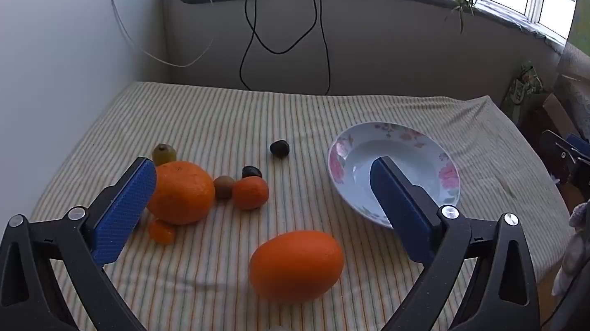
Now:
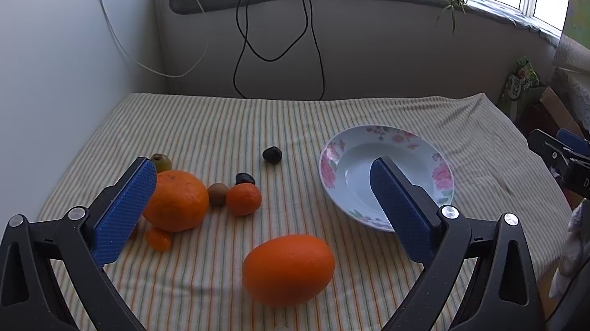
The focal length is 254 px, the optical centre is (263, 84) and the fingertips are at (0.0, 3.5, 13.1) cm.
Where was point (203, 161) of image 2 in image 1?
[208, 153]
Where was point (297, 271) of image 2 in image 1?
[308, 267]
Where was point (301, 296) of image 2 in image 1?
[309, 293]
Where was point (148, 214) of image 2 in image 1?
[152, 206]
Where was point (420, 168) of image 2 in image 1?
[427, 167]
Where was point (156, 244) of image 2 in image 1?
[159, 237]
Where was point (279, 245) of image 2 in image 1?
[287, 241]
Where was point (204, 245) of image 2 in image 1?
[209, 239]
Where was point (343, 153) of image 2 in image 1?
[351, 148]
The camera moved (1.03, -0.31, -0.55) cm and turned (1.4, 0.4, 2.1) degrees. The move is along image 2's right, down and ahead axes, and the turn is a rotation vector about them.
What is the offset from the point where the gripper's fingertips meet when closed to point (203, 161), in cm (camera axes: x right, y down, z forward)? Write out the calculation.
In image 1: (208, 153)
Lens distortion: small
Corrected for the turn = (208, 153) rotated by (-1.4, -0.4, -2.1) degrees = (208, 162)
Parallax in x = 208 - 203 = 5 px, too small to triangulate
Estimated depth ≈ 32.8 cm
Right of the camera ≈ -8.3 cm
Down from the camera ≈ 10.6 cm
Offset = (right, down, depth) - fingertips = (-8.3, 10.6, 32.8) - (0.0, 3.5, 13.1) = (-8.3, 7.1, 19.7) cm
Between the fingers? no
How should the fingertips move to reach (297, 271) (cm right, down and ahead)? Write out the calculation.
In image 1: (308, 267)
Lens distortion: too large to triangulate
Estimated depth ≈ 14.3 cm
Right of the camera ≈ 2.4 cm
Down from the camera ≈ 13.3 cm
Offset = (right, down, depth) - fingertips = (2.4, 13.3, 14.3) - (0.0, 3.5, 13.1) = (2.4, 9.8, 1.2) cm
Between the fingers? no
